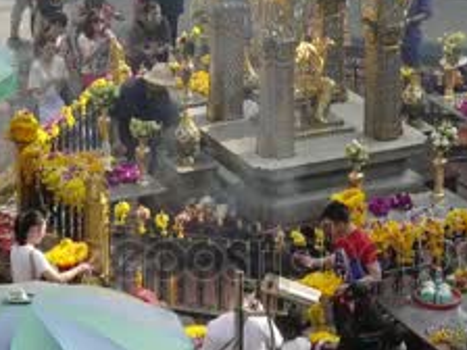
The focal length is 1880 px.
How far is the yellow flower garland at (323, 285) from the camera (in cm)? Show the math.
Edge pixels: (305, 274), (336, 292)
Real size ≈ 27.4 cm
Apparent size = sqrt((336 - 305)^2 + (292 - 274)^2) = 36 px
Distance = focal length * real size / apparent size = 1880 * 27.4 / 36 = 1430.9 cm
